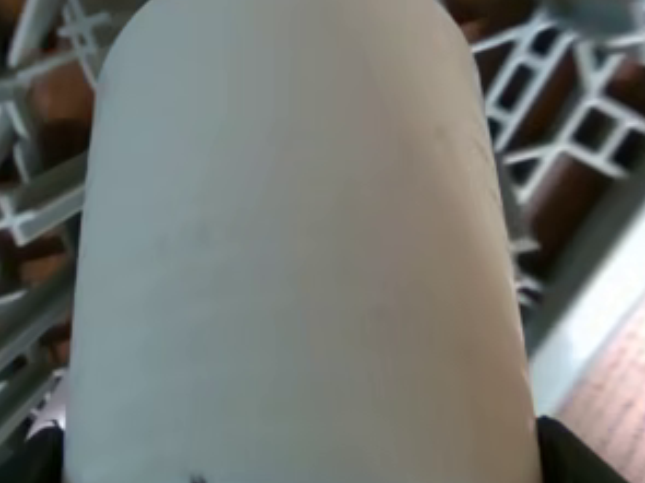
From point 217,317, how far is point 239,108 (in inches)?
1.13

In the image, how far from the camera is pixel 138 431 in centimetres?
7.8

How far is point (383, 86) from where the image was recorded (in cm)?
9.7

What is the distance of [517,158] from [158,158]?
0.515 feet

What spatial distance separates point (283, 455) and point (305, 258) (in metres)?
0.022

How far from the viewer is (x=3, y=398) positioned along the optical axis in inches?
10.16

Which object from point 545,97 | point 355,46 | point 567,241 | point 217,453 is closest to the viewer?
point 217,453

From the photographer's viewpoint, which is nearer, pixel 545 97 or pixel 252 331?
pixel 252 331

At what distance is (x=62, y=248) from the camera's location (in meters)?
0.278

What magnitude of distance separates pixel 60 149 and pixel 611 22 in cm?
18.8

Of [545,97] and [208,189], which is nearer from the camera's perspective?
[208,189]

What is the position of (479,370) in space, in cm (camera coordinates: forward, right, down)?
(8.6, 1.9, 1.5)

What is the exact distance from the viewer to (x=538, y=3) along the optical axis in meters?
0.212

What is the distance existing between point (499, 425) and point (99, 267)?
54 mm

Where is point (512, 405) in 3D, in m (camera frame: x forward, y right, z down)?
(0.088, 0.023, 0.020)

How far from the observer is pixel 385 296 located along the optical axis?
0.277 feet

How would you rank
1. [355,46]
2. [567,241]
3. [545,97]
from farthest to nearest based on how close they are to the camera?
[567,241] → [545,97] → [355,46]

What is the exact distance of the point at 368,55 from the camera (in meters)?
0.098

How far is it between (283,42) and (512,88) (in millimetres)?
140

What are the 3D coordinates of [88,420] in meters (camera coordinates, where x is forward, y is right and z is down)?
(0.083, -0.028, 0.021)

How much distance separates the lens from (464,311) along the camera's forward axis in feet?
0.291

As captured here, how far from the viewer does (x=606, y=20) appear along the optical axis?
193mm
